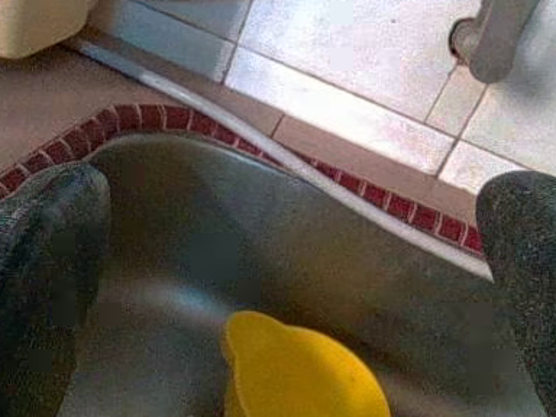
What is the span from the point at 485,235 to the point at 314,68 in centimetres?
36.5

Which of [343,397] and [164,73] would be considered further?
[164,73]

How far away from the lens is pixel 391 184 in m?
0.426

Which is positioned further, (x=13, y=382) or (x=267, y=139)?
(x=267, y=139)

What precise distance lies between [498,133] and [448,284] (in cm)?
13.2

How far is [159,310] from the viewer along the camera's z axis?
16.19 inches

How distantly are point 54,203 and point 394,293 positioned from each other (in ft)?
1.162

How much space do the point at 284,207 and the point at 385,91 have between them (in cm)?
13.1

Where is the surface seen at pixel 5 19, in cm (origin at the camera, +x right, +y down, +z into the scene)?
(-15.2, -10.5, 30.3)

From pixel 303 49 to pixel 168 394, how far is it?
267 mm

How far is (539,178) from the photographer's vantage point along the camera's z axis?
93mm

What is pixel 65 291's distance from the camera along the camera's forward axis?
7.9cm

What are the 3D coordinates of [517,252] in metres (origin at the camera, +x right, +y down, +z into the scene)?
(0.036, 0.006, 0.090)

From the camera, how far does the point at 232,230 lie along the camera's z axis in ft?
1.339

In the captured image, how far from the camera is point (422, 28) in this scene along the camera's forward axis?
1.394 feet

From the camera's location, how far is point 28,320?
0.068 m

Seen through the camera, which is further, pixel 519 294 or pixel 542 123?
pixel 542 123

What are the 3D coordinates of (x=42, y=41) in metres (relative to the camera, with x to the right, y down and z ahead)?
(-0.144, -0.102, 0.336)

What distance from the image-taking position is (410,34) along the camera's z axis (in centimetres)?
42.8

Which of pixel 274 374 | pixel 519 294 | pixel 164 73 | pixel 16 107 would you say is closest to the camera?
pixel 519 294

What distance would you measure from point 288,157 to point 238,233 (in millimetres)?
66

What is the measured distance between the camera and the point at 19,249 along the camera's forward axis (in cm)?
6.9

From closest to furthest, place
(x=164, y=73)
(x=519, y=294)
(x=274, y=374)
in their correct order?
(x=519, y=294), (x=274, y=374), (x=164, y=73)
